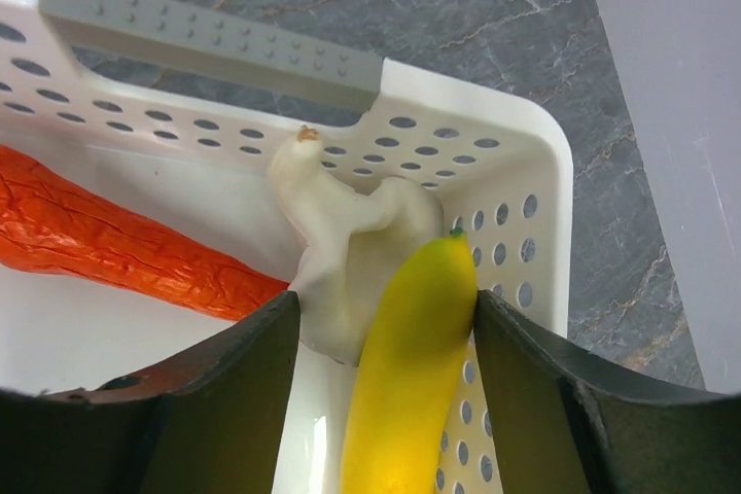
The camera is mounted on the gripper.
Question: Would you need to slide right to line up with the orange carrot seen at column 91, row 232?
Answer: No.

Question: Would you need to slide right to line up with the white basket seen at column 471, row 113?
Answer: Yes.

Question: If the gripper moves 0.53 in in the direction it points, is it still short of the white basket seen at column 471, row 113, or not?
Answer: Yes.

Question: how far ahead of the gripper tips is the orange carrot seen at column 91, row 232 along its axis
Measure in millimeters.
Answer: 11 mm or so.

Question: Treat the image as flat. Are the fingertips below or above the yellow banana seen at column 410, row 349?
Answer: In the image, the fingertips are above the yellow banana seen at column 410, row 349.

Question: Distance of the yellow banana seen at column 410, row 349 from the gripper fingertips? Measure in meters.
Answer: approx 0.020 m

